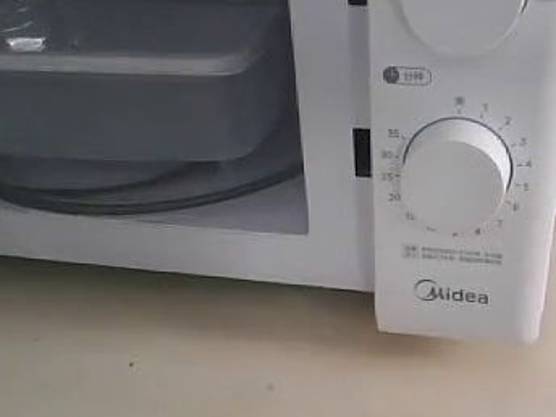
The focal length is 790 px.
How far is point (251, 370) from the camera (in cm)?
41.1
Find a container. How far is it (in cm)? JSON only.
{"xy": [88, 75], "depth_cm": 44.5}
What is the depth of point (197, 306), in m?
0.457
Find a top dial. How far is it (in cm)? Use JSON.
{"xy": [461, 5], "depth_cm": 28.1}
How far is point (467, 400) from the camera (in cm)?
38.9
